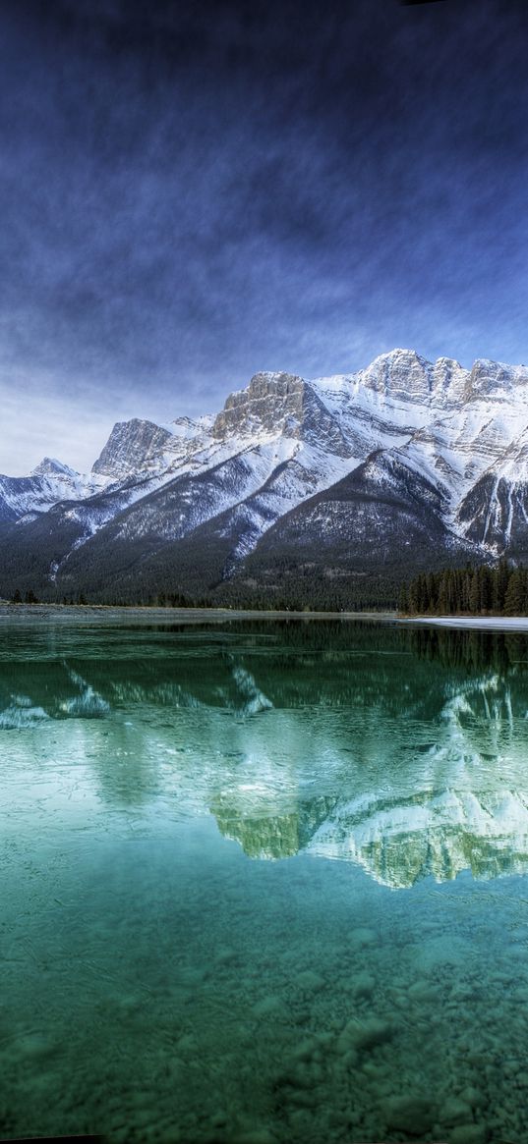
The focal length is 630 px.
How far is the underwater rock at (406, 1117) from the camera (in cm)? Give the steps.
Edge pixels: (384, 1115), (435, 1115)
Physical size ~ 35.4 cm
Size in pixels = 435 - 384 = 51 px
Depth = focal length * physical size / size in pixels = 630 * 35.4 / 51 = 437.3 cm
